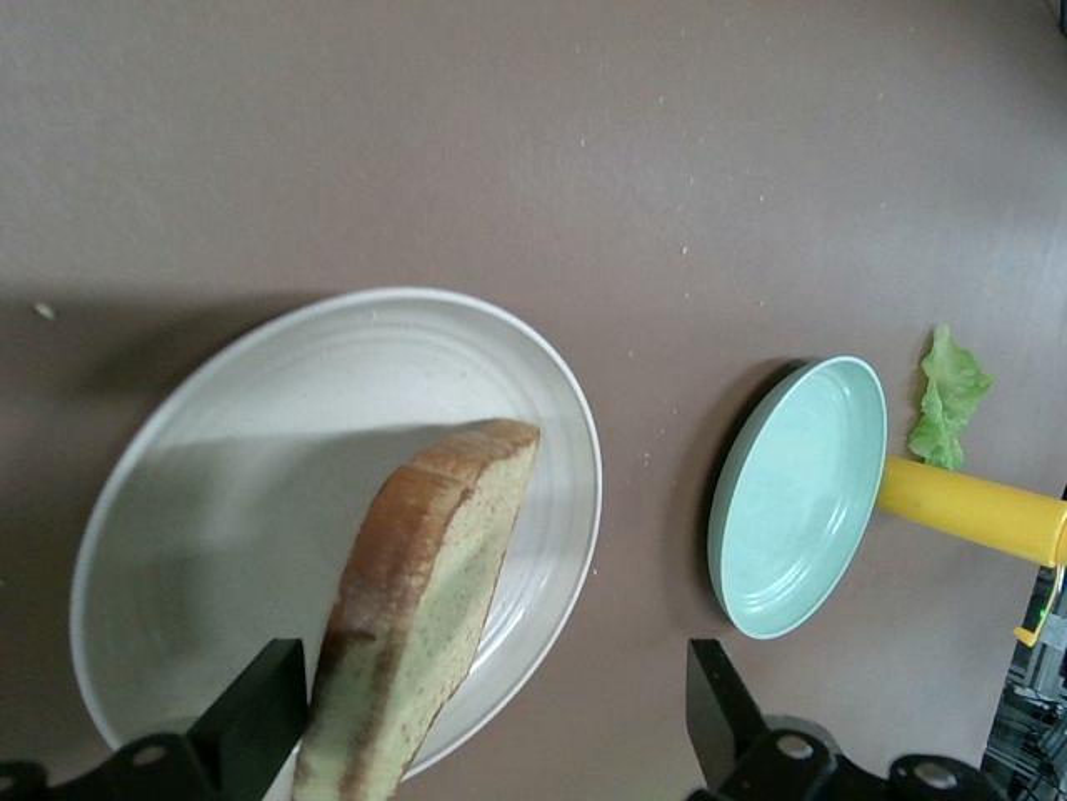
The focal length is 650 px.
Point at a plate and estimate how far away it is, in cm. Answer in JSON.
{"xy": [802, 468], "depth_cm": 47.0}
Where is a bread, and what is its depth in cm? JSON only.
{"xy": [417, 588], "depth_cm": 14.6}
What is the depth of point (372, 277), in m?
0.23
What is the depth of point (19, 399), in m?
0.18
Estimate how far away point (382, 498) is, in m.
0.15
